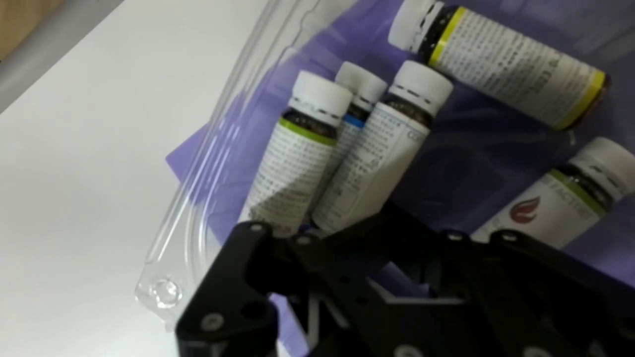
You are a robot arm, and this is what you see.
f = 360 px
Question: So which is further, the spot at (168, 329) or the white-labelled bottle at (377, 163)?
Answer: spot at (168, 329)

